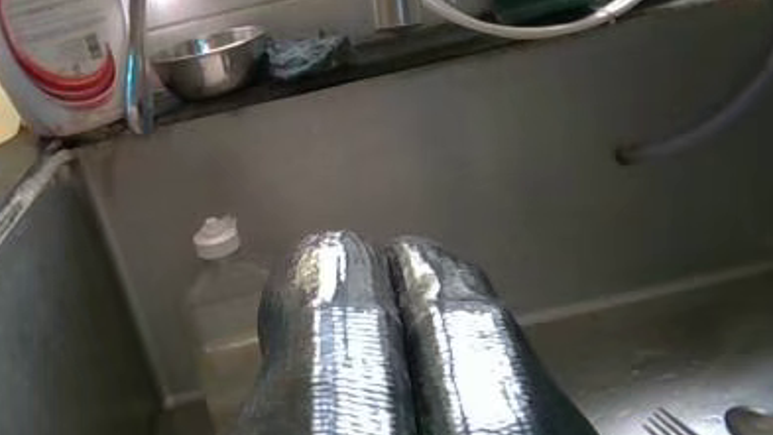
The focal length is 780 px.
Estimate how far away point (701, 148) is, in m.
0.579
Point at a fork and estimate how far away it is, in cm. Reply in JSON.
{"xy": [667, 430], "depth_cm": 49.7}
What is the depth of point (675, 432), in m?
0.493
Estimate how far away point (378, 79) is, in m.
0.543
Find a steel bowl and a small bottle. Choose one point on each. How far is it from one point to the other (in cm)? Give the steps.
Steel bowl: at (209, 65), depth ≈ 53.3 cm
Small bottle: at (223, 302), depth ≈ 51.7 cm
Gap in the image plane ≈ 16.0 cm
Depth gap = 53.3 − 51.7 = 1.6 cm
Distance = √(gap in the image plane² + depth gap²) = √(16.0² + 1.6²) = 16.1 cm
